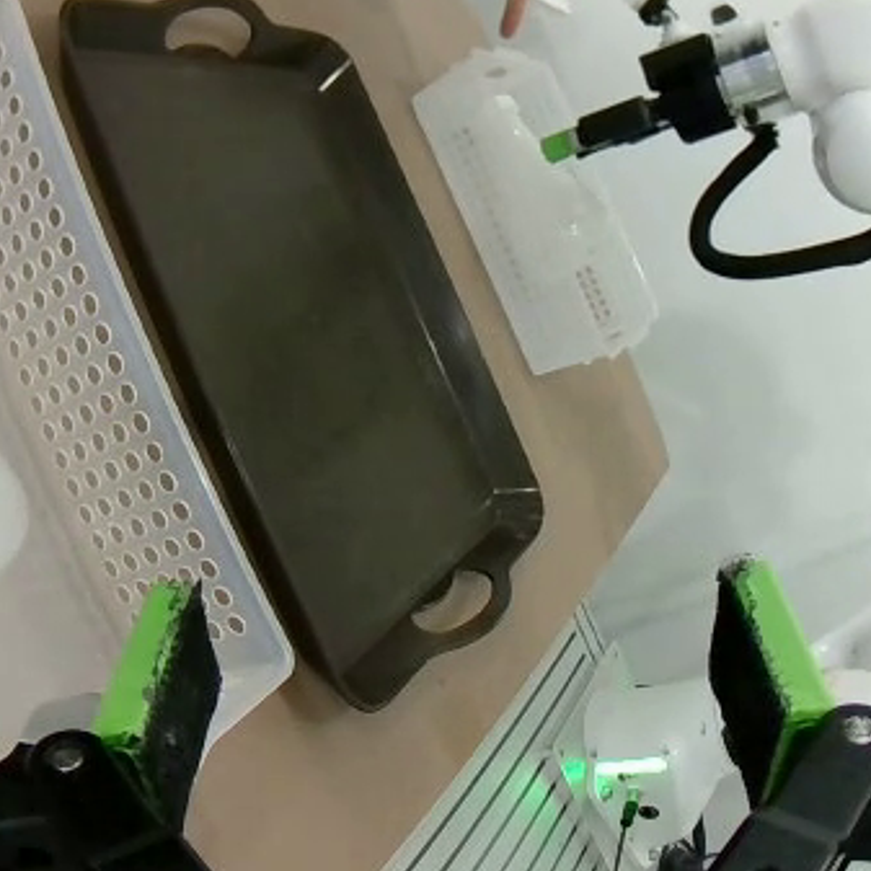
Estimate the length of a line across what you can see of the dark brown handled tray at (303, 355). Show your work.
True size ≈ 39.7 cm
Edges: (165, 1), (451, 649)
Size in pixels = sqrt((451 - 165)^2 + (649 - 1)^2) = 708 px
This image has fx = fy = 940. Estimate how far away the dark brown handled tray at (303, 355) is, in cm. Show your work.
Distance = focal length * true size / size in pixels = 940 * 39.7 / 708 = 52.7 cm
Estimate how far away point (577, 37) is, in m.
1.56
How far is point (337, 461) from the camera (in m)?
0.52
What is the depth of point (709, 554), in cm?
181.5
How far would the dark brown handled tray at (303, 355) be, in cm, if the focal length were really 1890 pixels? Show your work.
Distance = focal length * true size / size in pixels = 1890 * 39.7 / 708 = 106.0 cm
